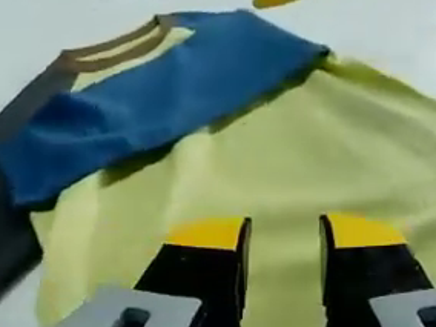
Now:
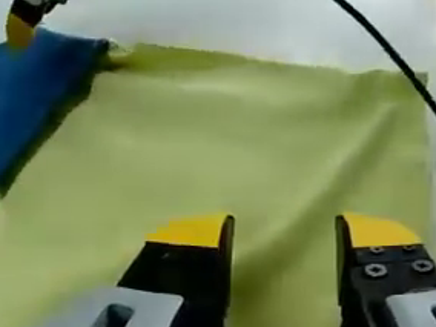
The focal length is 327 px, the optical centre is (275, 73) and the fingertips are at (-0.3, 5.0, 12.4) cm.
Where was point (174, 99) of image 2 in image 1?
[366, 108]
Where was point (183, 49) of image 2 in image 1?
[379, 73]
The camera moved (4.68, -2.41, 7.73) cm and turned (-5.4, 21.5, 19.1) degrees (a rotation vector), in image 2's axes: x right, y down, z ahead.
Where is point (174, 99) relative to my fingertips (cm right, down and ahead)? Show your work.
Match in image 1: (366, 108)
Lens distortion: too large to triangulate
Estimated depth ≈ 20.8 cm
Right of the camera ≈ -6.7 cm
Down from the camera ≈ 1.7 cm
Offset = (right, down, depth) − fingertips = (-6.7, 1.7, 20.8) − (-0.3, 5.0, 12.4) = (-6.4, -3.3, 8.4) cm
Is that point where the fingertips would close? no
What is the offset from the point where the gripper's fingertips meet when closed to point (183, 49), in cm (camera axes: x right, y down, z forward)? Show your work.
Match in image 1: (379, 73)
Lens distortion: too large to triangulate
Estimated depth ≈ 23.9 cm
Right of the camera ≈ -6.9 cm
Down from the camera ≈ -1.8 cm
Offset = (right, down, depth) − fingertips = (-6.9, -1.8, 23.9) − (-0.3, 5.0, 12.4) = (-6.6, -6.8, 11.5) cm
Is that point where the fingertips would close? no
